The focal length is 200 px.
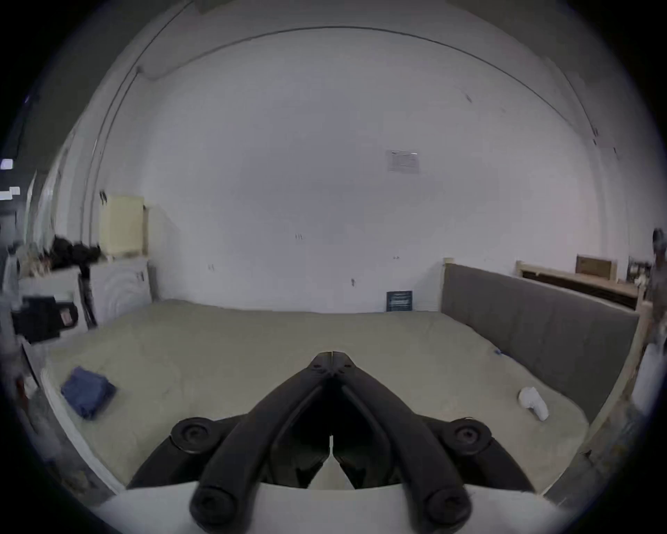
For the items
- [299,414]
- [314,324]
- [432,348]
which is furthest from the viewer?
[314,324]

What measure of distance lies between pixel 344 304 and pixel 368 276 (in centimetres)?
23.3

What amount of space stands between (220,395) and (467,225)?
162.9 centimetres

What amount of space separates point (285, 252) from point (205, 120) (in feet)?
4.43

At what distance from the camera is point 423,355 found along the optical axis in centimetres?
65.1

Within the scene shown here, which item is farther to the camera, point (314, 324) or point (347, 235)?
point (347, 235)

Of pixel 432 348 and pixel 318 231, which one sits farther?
pixel 318 231

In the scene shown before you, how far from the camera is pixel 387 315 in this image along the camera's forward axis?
1.12m

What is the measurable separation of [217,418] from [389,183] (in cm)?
138.8

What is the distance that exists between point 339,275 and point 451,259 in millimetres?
743

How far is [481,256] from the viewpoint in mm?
1209

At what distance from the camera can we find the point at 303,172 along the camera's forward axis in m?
1.16

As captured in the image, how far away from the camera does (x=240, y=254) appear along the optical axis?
47.80 inches

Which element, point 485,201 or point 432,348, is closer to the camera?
point 432,348

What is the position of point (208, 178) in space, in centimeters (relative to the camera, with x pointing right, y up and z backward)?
(-90.5, 64.5, -115.6)

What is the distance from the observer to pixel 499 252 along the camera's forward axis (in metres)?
1.20

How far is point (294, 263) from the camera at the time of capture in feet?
4.00

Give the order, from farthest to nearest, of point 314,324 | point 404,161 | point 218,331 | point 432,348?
point 404,161, point 314,324, point 218,331, point 432,348

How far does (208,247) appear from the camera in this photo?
1.21 meters

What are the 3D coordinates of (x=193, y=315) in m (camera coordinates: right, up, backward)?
(-0.848, -0.290, -0.979)

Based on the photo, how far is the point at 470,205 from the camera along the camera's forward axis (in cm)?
116.7

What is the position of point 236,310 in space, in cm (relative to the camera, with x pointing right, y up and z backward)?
(-62.5, -27.6, -115.0)

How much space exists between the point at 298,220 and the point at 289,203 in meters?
0.12
